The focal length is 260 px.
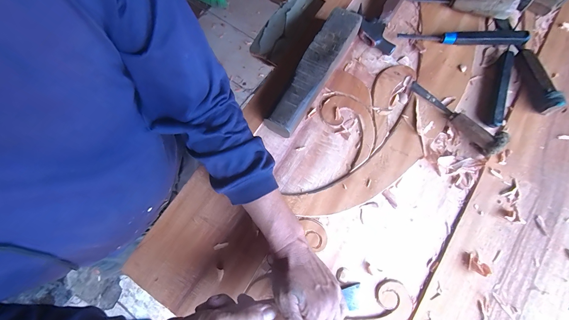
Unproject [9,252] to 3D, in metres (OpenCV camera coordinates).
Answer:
(-0.245, 0.082, 0.230)

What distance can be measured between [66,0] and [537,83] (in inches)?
25.91

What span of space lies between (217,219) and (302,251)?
15.0 centimetres

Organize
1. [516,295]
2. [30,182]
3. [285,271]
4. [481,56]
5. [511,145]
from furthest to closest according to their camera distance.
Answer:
[481,56] → [511,145] → [516,295] → [285,271] → [30,182]

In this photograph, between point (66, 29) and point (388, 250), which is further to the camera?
point (388, 250)

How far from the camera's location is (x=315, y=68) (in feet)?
1.46

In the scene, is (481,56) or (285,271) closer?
(285,271)

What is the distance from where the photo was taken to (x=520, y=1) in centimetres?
48.7

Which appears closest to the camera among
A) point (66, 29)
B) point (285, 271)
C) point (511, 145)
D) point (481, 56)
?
point (66, 29)

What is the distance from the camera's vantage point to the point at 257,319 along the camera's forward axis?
0.987 feet

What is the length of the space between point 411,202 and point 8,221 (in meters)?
0.49

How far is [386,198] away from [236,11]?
160.7 centimetres

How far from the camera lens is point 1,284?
0.837ft

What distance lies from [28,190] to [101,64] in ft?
0.39

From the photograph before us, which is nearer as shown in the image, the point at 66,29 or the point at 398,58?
the point at 66,29

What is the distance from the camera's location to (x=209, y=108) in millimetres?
338

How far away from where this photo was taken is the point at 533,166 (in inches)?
17.20

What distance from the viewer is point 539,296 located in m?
0.38

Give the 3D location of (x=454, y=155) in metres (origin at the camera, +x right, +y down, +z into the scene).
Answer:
(0.291, -0.007, 0.443)

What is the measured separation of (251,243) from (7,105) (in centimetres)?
31.8

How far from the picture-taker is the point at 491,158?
43.6 cm

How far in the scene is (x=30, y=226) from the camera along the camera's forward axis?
232 millimetres

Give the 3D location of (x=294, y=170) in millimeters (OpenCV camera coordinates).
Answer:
(17, 18, 445)
